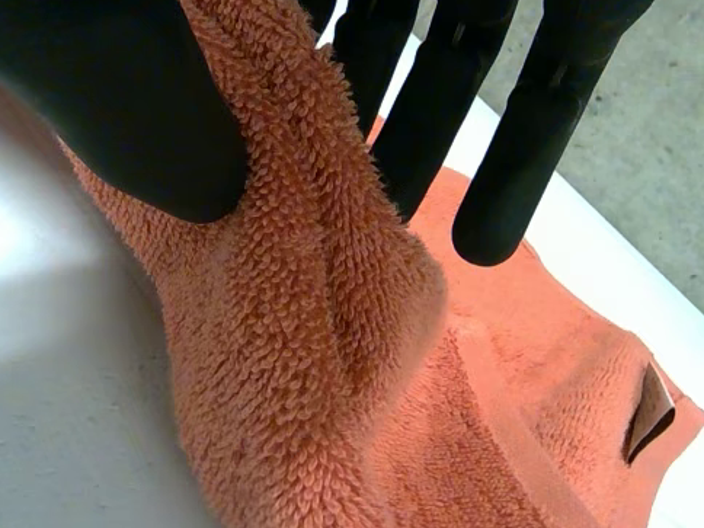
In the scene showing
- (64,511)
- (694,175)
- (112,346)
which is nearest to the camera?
(64,511)

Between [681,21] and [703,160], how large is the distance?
129 mm

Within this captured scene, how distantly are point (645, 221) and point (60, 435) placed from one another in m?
0.592

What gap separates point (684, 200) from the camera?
1.858 feet

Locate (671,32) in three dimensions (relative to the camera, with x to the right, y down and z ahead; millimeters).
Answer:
(294, -214, 542)

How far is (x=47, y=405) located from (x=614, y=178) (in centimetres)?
58.8

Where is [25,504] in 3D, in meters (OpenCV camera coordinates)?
(-0.062, 0.046, 0.105)

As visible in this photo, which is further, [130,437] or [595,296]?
[595,296]

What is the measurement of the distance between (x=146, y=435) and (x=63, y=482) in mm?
20

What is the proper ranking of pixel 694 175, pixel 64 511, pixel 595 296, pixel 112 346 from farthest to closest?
pixel 694 175
pixel 595 296
pixel 112 346
pixel 64 511

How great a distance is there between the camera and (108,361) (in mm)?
132

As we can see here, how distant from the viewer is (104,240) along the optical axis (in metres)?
0.152

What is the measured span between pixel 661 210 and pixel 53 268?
58.1 cm

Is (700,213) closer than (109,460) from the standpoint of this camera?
No

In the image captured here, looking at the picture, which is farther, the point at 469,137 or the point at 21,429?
the point at 469,137

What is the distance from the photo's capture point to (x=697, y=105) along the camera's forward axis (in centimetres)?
54.4

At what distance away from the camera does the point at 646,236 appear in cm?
58.9

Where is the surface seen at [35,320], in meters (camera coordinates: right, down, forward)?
(-0.073, 0.013, 0.128)

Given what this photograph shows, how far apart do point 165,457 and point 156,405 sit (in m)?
0.013

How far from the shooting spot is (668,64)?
0.549 m

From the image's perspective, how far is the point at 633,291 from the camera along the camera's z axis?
473 mm

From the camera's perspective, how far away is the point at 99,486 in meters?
0.115

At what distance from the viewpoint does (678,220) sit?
573 mm
